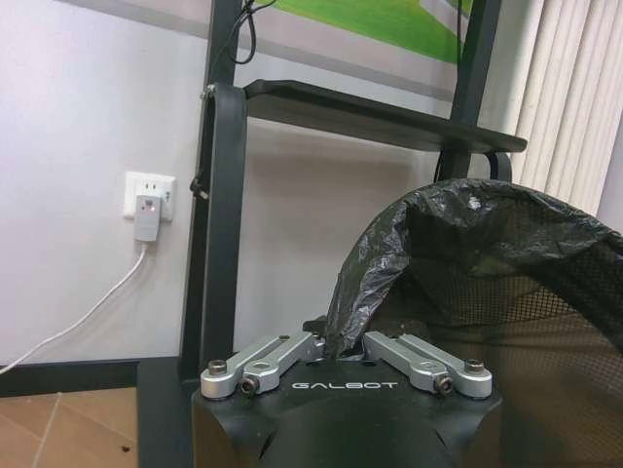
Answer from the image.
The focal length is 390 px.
camera depth of the spot at (300, 116): 0.606 m
additional distance the spot at (370, 175) beyond the spot at (506, 234): 0.637 m
distance camera to the spot at (324, 293): 0.903 m
